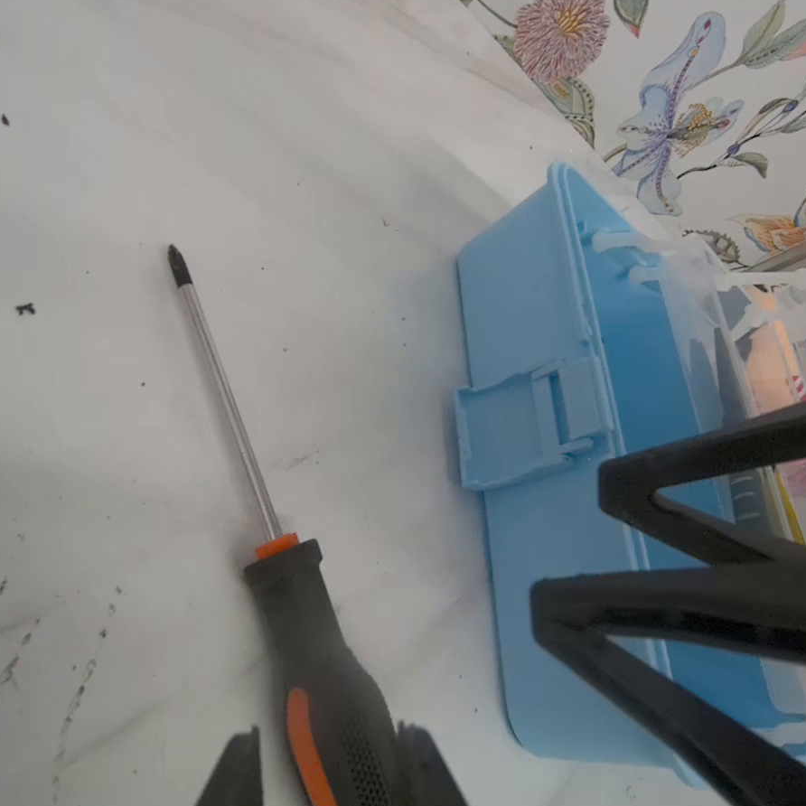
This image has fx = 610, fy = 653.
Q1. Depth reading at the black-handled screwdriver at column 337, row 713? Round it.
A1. approximately 17 centimetres

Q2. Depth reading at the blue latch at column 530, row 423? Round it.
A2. approximately 27 centimetres

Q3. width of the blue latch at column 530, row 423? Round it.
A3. approximately 5 centimetres

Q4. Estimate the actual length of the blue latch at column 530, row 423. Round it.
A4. approximately 7 centimetres

